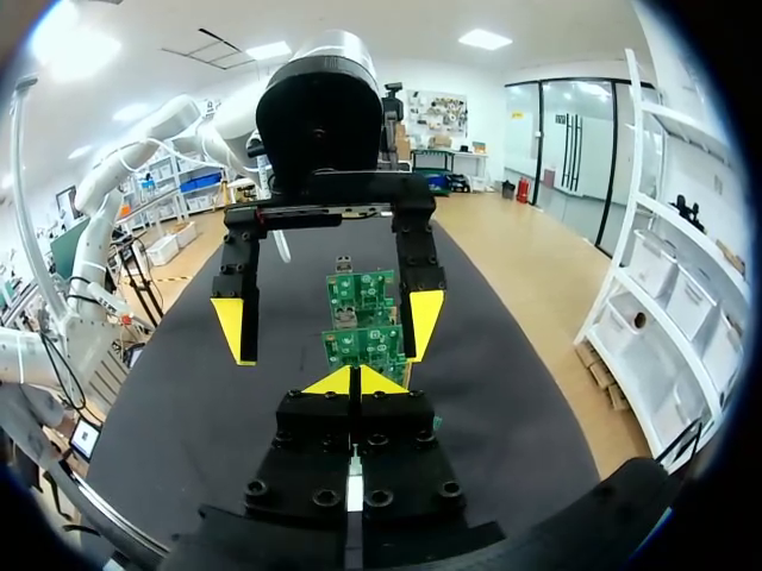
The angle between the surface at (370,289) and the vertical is 1 deg.
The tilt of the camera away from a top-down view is 56 deg.
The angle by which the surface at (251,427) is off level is 0 deg.
